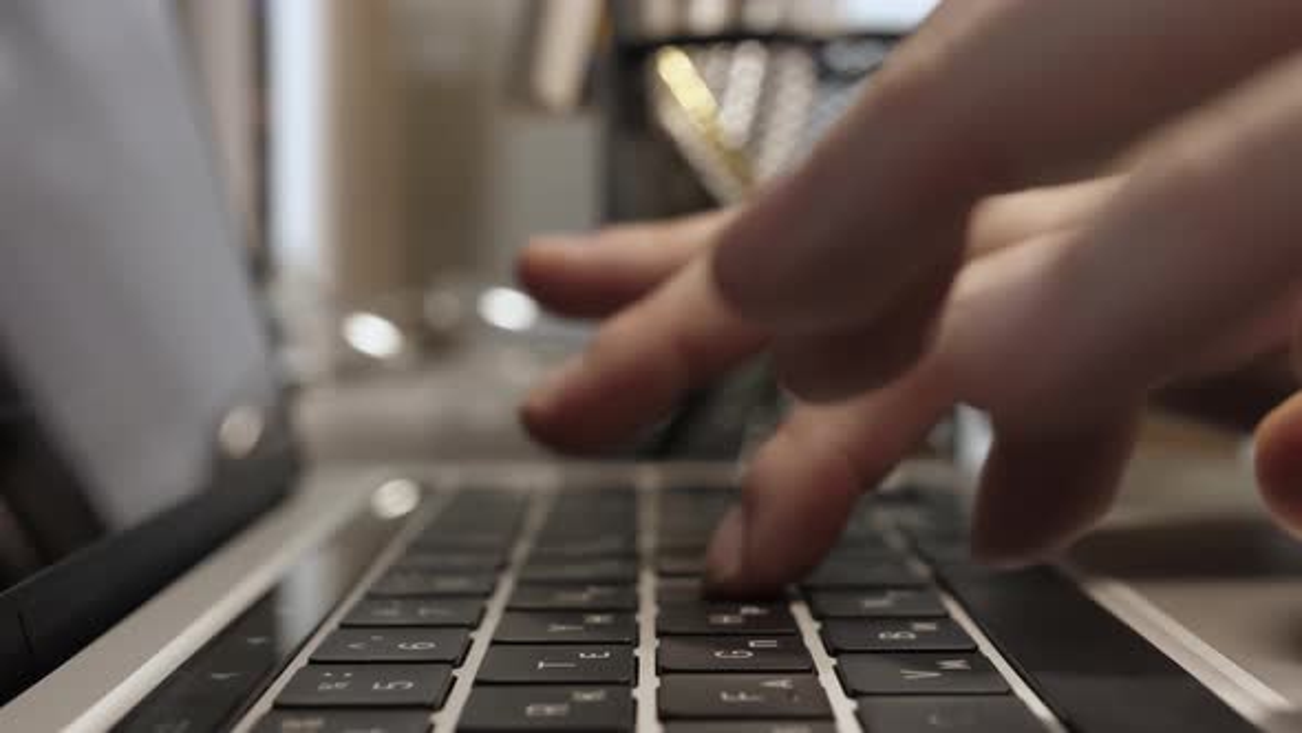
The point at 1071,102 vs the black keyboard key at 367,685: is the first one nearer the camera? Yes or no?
Yes.

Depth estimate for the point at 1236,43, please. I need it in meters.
The point at 1236,43 sits about 0.136m away.

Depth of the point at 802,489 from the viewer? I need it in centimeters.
That's 19.9cm.

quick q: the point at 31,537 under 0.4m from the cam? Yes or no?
Yes.

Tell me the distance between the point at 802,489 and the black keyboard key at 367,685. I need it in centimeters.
Somewhere around 5.7cm.

